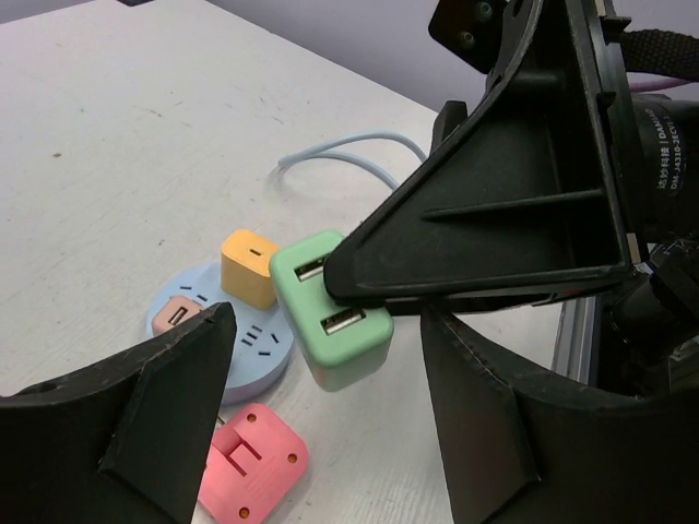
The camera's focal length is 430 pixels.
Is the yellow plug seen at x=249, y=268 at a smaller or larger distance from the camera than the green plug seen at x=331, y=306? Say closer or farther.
farther
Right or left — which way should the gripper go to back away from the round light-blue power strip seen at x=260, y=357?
right
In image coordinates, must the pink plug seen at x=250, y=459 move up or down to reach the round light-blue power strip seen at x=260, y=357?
up
